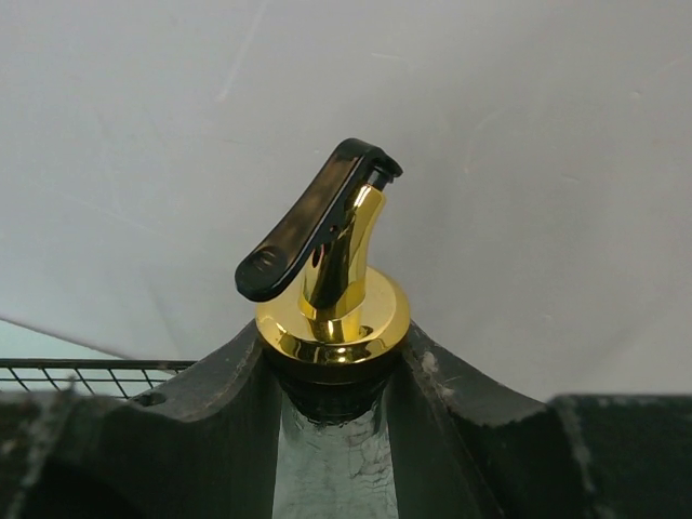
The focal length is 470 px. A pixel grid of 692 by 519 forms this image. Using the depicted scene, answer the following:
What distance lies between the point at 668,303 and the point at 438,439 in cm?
22.1

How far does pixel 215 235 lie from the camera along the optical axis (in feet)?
0.99

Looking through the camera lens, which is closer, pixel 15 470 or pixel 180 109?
pixel 15 470

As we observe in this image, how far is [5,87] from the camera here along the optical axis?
271 mm

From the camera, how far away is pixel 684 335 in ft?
0.80

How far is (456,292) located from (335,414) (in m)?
0.17

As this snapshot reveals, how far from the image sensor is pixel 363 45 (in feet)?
0.64

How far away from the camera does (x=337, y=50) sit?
0.20 metres

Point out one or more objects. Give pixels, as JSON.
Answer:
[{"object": "clear glass bottle", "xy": [332, 318]}]

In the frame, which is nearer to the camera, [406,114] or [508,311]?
[406,114]

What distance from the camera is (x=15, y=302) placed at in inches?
18.29

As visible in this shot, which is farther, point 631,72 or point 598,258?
point 598,258

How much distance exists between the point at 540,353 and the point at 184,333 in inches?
11.17

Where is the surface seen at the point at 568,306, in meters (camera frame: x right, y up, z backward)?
(0.120, -0.026, -0.254)

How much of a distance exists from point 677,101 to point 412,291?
0.16 metres

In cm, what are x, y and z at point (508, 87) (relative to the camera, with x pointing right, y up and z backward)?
(6.6, 7.0, -18.9)

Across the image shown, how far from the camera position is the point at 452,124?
0.679 ft

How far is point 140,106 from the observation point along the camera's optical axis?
25.1cm
